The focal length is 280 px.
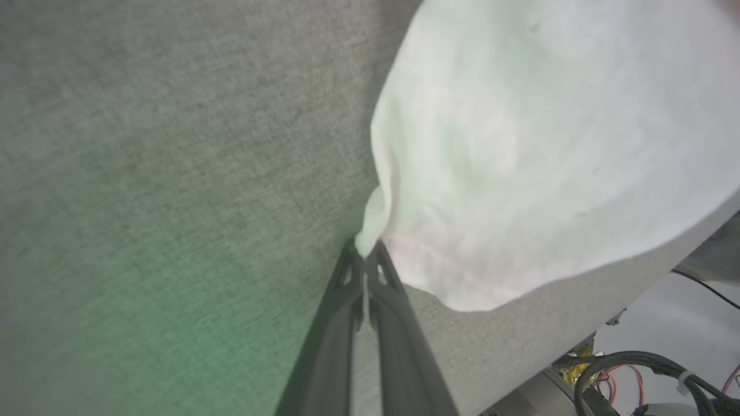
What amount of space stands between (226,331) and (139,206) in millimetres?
51

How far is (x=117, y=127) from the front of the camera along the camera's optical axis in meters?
0.077

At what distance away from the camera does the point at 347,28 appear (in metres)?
0.088

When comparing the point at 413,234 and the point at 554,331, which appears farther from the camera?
the point at 554,331

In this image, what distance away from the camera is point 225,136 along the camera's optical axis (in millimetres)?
85

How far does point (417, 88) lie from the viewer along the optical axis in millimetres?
91

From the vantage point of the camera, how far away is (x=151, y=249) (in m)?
0.086

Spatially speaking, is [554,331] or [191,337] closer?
[191,337]

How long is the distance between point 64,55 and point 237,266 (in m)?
0.076

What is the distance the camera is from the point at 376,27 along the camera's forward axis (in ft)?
0.296

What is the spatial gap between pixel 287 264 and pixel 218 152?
0.043 m

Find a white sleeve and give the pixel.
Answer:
(520, 145)

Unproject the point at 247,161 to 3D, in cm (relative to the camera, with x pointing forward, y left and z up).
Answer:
(8.8, 3.7, 1.2)

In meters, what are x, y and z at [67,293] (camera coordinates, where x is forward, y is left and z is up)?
(0.082, 0.093, -0.029)

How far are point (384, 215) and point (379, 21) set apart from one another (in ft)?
0.207

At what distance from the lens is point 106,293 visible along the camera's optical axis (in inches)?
3.37

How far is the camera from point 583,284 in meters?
0.158
